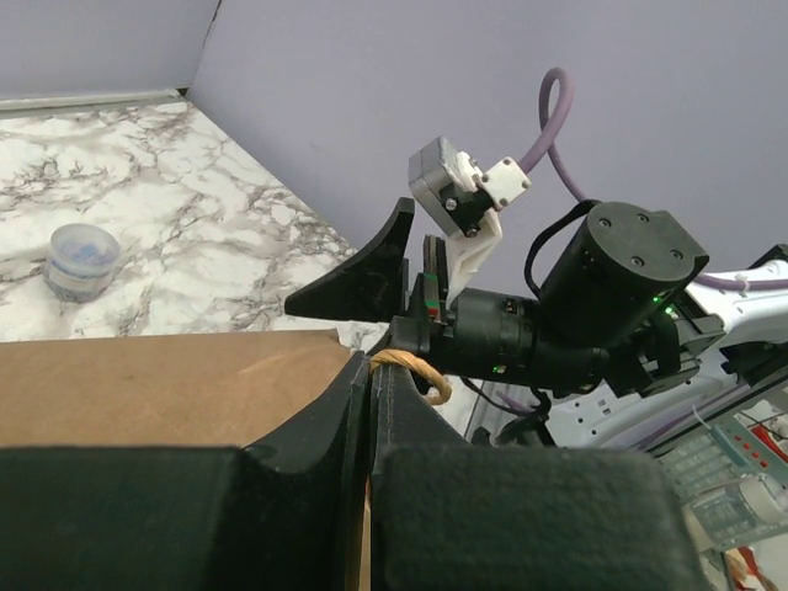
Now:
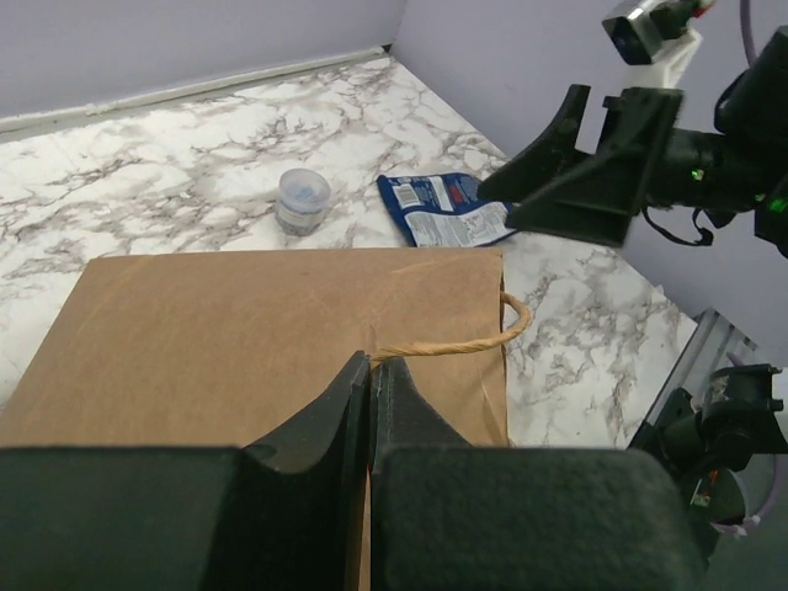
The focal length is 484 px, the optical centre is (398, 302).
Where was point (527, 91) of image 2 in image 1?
[331, 152]
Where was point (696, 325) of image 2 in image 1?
hidden
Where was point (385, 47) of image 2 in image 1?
[181, 90]
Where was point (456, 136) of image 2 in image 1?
[262, 190]
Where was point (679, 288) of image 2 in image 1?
hidden
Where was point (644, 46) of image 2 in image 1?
moved
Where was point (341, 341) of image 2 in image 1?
hidden
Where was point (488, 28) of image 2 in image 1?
[291, 88]
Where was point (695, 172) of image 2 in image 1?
moved
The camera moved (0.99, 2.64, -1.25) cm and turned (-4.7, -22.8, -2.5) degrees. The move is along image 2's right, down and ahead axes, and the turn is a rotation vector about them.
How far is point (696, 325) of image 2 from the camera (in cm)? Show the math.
Same point in image 1: hidden, so can't triangulate
Depth by eye ≈ 74.3 cm
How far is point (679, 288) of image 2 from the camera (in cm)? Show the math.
Same point in image 1: hidden, so can't triangulate
Depth by eye ≈ 77.7 cm
